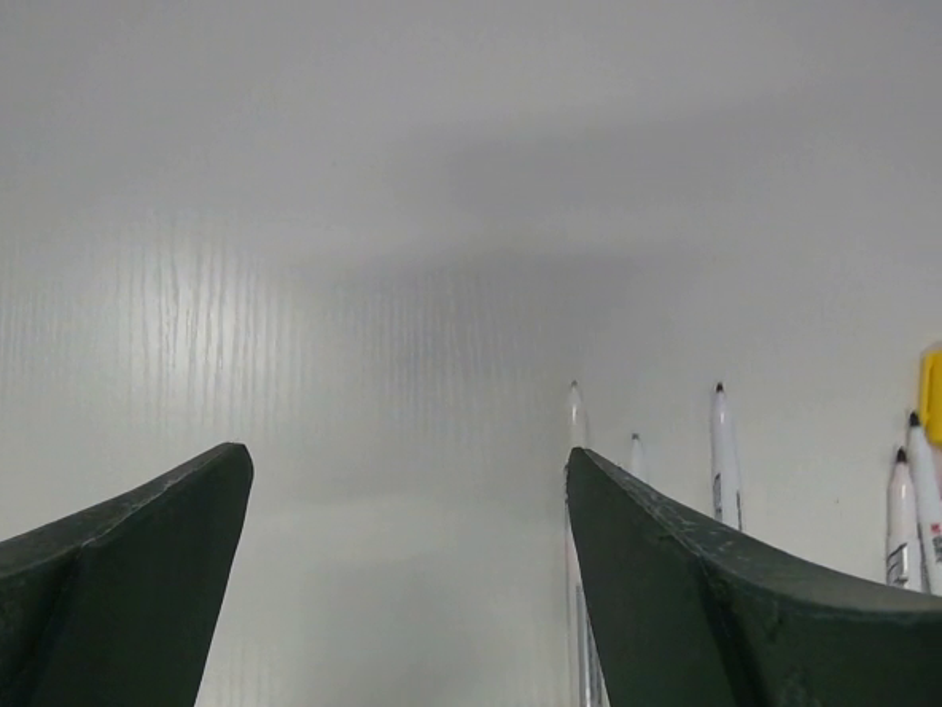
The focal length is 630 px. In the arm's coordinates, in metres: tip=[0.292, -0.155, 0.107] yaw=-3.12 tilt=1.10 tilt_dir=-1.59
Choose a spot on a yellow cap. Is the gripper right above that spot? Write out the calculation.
Yellow cap: at (930, 410)
Going straight down, the gripper lands at: (418, 491)
Offset right in the image: about 0.211 m
Offset up in the image: about 0.033 m
Image right, in the arm's axes = (cos(yaw), sin(yaw)) = (cos(-3.12), sin(-3.12)) = (-1.000, -0.022)
Image up, in the arm's axes = (-sin(yaw), cos(yaw)) = (0.022, -1.000)
Move = offset right * image right + offset up * image up = 0.211 * (-1.000, -0.022) + 0.033 * (0.022, -1.000) = (-0.210, -0.038) m
Goal = tip + move = (0.292, -0.155) + (-0.210, -0.038) = (0.082, -0.193) m
Distance to move = sqrt((-0.210)^2 + (-0.038)^2) = 0.213 m
Lined up (within 0.02 m)? 0.213 >= 0.02, so no
